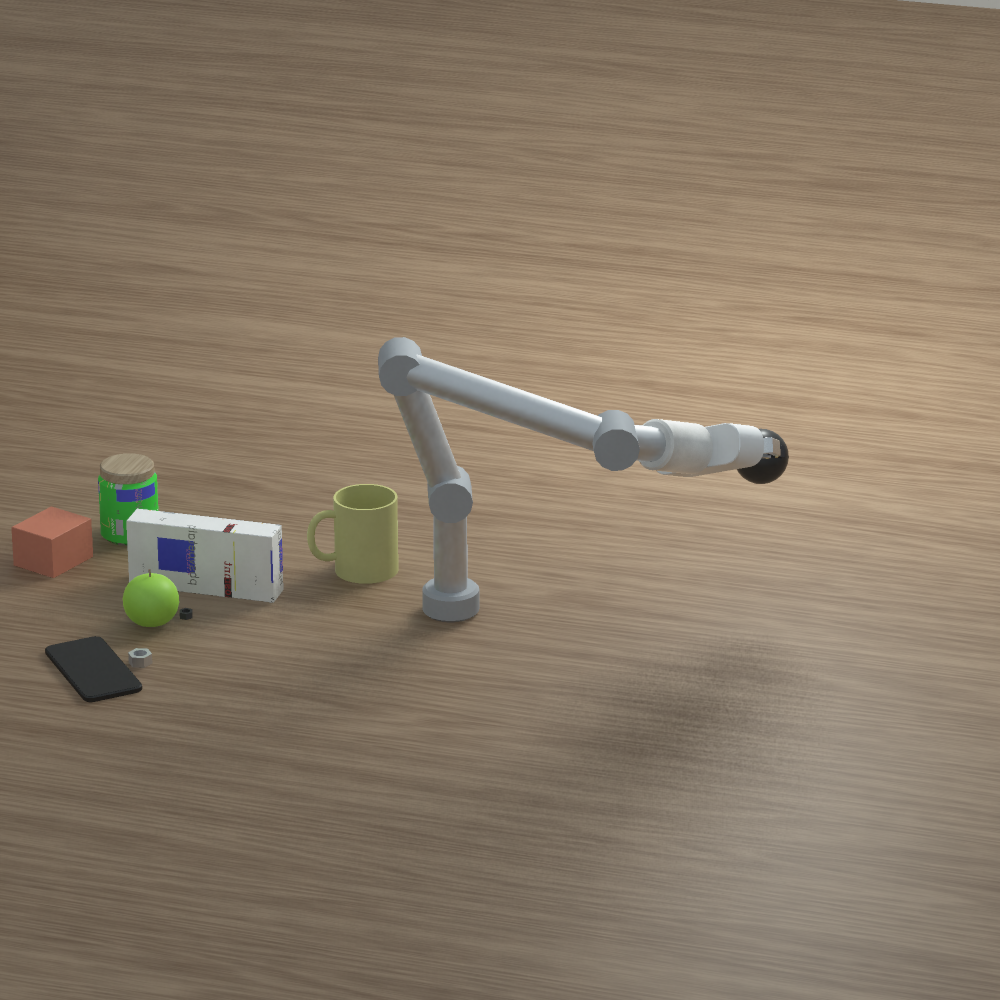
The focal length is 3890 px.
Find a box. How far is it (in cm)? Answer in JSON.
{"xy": [52, 542], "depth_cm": 496.3}
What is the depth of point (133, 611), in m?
4.83
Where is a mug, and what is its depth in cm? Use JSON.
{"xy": [361, 533], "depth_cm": 493.8}
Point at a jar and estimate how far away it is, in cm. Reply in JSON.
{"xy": [125, 493], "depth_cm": 503.5}
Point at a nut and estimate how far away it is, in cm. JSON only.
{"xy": [140, 658], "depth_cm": 474.6}
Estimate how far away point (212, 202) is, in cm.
626.1
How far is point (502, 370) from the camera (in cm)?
561.4
